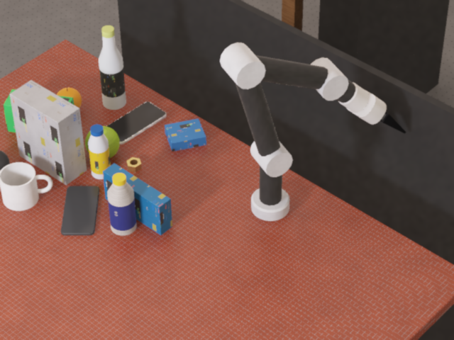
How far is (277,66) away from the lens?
2.61m

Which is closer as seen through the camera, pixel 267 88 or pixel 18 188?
pixel 18 188

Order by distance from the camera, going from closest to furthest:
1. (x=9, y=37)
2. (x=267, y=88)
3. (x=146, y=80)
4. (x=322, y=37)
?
(x=267, y=88) < (x=146, y=80) < (x=322, y=37) < (x=9, y=37)

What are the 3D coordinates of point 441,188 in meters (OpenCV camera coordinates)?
(0.513, 0.043, 2.973)

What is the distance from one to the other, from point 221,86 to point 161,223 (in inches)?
26.56

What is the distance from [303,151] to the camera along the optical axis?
3268mm

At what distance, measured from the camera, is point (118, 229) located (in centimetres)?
282.0

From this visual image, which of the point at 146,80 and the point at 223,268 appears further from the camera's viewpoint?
the point at 146,80

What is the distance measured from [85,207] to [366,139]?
2.348 ft

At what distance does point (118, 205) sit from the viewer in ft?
9.08

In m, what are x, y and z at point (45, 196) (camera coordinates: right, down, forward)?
(-0.428, 0.063, 2.929)

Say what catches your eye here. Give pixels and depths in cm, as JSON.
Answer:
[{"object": "box", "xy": [185, 134], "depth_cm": 304.4}, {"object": "mug", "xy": [20, 185], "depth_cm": 284.5}]

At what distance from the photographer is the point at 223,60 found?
8.411 ft

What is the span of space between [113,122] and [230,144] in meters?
0.30

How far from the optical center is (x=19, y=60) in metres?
4.83

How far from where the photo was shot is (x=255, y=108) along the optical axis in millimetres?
2626

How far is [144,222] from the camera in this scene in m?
2.85

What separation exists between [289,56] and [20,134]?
69.2cm
